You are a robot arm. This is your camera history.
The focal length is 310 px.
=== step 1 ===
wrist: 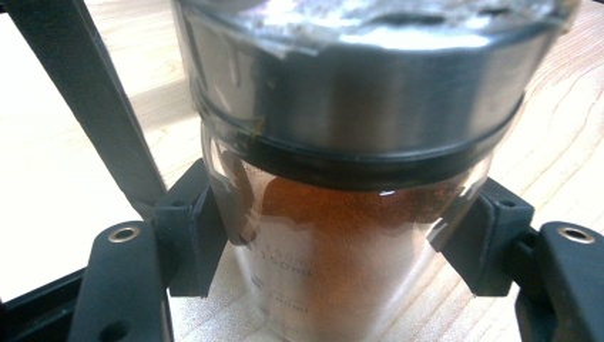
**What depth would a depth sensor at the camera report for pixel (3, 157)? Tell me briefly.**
0.193 meters.

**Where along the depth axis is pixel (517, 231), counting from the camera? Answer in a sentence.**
Its depth is about 0.078 meters.

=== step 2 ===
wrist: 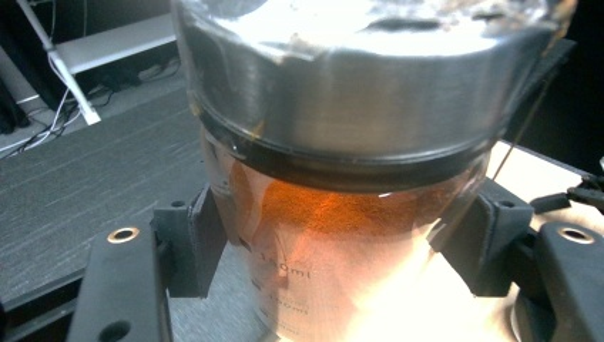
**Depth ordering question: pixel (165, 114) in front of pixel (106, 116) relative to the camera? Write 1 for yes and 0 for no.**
1

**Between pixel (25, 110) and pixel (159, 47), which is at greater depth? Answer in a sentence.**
Pixel (159, 47), it's more distant.

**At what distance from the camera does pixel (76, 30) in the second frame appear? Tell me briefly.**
Maybe 1.652 meters.

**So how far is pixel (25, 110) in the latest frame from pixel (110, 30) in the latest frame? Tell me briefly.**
Just about 0.674 meters.

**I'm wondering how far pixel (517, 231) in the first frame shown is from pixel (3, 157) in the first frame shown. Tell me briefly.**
~0.270 meters

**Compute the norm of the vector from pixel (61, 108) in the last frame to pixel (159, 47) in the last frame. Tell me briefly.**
Around 0.690 meters, point to point.

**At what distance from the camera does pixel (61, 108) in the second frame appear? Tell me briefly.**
Roughly 1.788 meters from the viewpoint.

